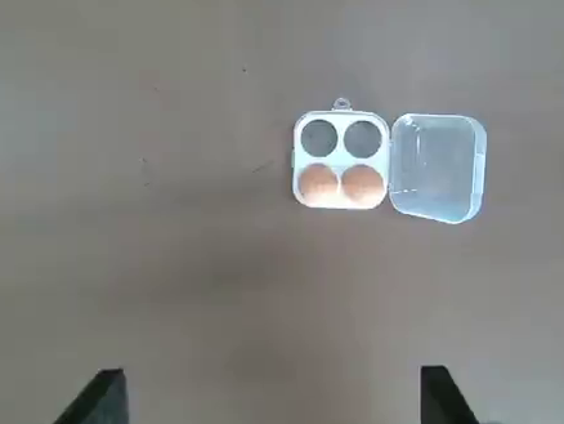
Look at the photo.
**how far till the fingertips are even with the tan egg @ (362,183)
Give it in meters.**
0.375

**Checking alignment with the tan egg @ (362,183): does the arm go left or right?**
right

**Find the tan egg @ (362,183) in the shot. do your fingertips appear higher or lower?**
lower

